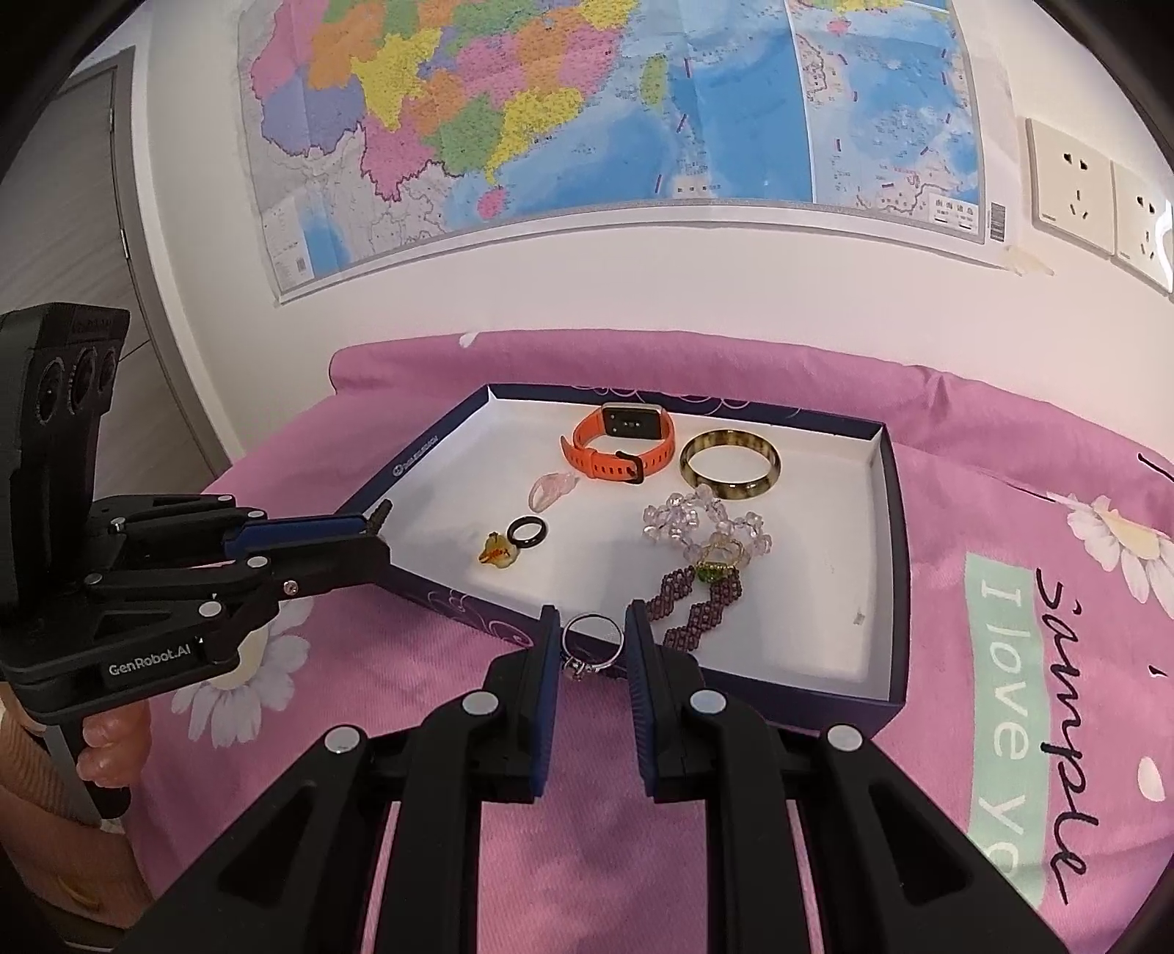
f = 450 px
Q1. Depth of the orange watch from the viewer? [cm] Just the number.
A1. 29.5

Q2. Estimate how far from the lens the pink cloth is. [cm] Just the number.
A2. 11.6

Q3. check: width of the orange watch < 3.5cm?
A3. Nope.

